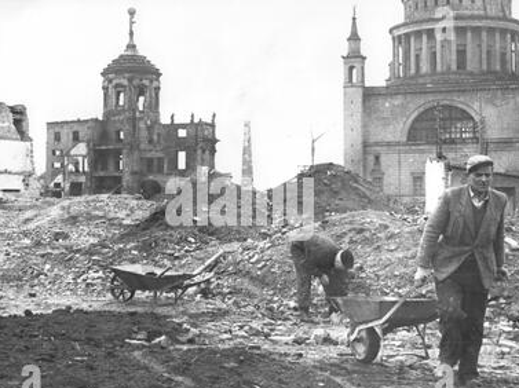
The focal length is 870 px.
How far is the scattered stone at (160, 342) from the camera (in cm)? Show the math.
Edge pixels: (151, 340), (172, 345)
Real size ~ 24.6 cm
Size in the image = sqrt((172 - 151)**2 + (345 - 340)**2) = 22 px
Distance from the camera = focal length * real size / size in the image = 870 * 24.6 / 22 = 972.8 cm
